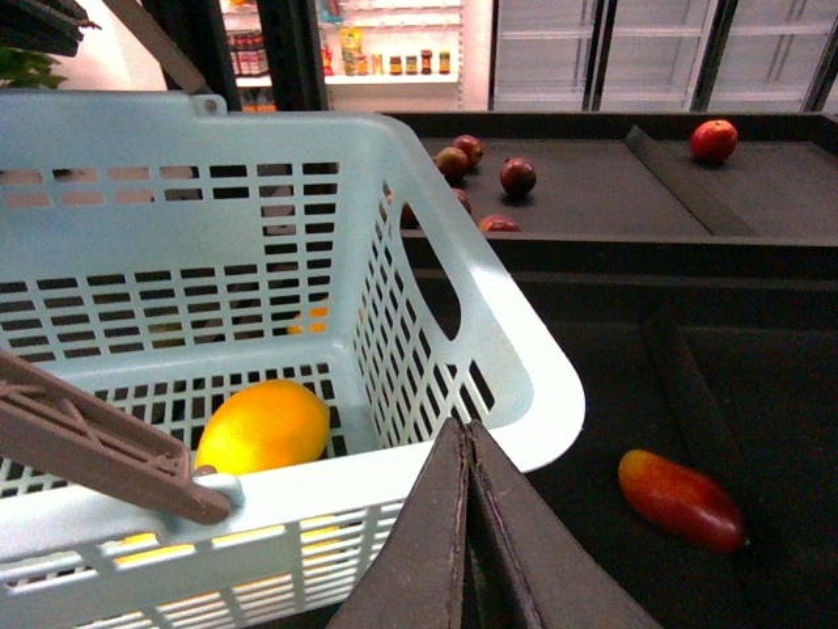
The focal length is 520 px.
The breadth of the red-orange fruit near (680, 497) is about 6.5 centimeters.
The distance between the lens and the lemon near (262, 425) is 30.7 centimeters.
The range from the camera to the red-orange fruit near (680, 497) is 48.9 centimeters.
